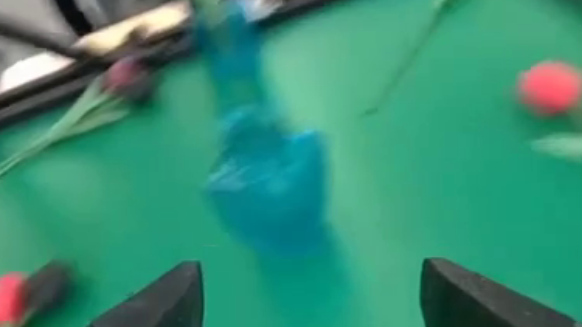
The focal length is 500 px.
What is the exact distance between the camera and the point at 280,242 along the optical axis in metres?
0.376

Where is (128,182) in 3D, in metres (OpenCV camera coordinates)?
(-0.166, 0.019, 0.506)

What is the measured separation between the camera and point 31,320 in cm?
40.4

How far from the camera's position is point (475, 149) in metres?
0.429

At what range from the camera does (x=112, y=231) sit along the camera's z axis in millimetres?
459

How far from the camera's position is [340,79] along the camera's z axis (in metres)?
0.543

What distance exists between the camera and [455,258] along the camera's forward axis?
36.2cm

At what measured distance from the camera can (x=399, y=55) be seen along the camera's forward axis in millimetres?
549

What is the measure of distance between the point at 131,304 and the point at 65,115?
2.005 feet

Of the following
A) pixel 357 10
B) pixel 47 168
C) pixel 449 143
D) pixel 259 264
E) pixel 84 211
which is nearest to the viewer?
pixel 259 264

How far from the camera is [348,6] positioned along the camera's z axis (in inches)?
25.27

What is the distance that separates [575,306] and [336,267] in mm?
154

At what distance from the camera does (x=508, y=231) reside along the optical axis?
0.367 m

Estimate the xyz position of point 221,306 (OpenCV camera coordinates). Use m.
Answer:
(-0.053, 0.108, 0.375)

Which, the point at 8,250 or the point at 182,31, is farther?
the point at 182,31

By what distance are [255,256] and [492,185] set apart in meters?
0.192

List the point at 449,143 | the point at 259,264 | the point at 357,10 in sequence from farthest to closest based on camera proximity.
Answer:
the point at 357,10
the point at 449,143
the point at 259,264

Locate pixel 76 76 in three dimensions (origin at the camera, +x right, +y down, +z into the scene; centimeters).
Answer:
(-28.6, -11.6, 66.5)

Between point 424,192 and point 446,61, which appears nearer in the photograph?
point 424,192

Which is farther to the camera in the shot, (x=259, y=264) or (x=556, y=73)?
(x=556, y=73)

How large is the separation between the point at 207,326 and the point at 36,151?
1.164ft

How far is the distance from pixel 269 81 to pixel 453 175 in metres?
0.243

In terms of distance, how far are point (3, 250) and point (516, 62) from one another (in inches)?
20.69
